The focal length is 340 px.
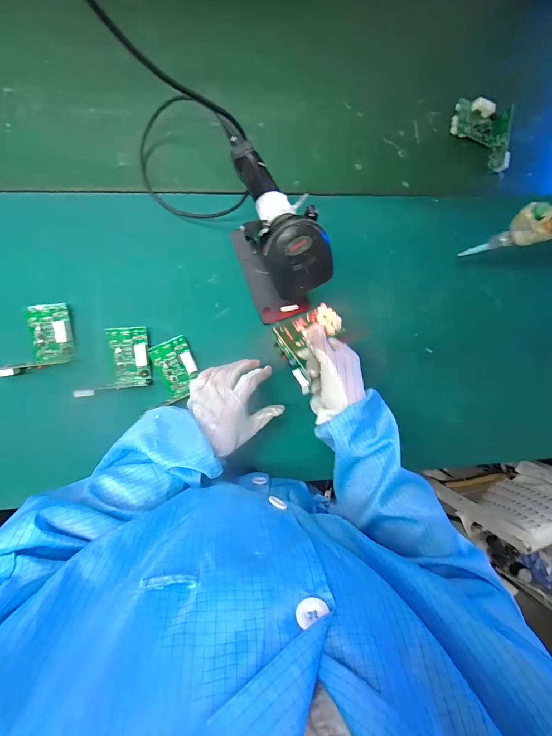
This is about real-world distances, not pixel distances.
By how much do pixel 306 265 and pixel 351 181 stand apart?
295 millimetres

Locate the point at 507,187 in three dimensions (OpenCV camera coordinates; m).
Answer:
(0.395, -0.307, 0.578)

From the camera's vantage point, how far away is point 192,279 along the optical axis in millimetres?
519

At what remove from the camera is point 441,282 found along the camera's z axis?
57.1 cm

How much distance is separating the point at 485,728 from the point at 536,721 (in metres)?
0.033

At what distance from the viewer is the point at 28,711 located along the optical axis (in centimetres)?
14.8

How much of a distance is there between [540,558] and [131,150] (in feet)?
3.914

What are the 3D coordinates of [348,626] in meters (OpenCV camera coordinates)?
(0.044, 0.156, 0.205)

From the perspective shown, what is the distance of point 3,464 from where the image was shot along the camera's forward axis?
50.5 centimetres

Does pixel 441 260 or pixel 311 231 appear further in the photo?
pixel 441 260

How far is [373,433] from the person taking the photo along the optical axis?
386 millimetres

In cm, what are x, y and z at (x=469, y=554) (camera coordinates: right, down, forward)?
(21.2, 20.5, 37.2)

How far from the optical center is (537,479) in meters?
0.727

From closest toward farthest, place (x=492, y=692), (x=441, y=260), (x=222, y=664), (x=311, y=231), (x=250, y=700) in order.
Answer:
(x=250, y=700), (x=222, y=664), (x=492, y=692), (x=311, y=231), (x=441, y=260)

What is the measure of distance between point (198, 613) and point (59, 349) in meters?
0.433

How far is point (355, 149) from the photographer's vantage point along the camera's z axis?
551 millimetres

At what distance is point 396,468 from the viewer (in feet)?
1.176

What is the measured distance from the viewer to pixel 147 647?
0.565ft

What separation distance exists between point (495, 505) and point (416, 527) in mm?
468

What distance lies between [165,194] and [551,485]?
0.877 meters

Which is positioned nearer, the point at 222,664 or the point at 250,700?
the point at 250,700

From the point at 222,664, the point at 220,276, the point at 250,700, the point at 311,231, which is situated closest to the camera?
the point at 250,700

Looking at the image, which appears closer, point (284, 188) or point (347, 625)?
point (347, 625)
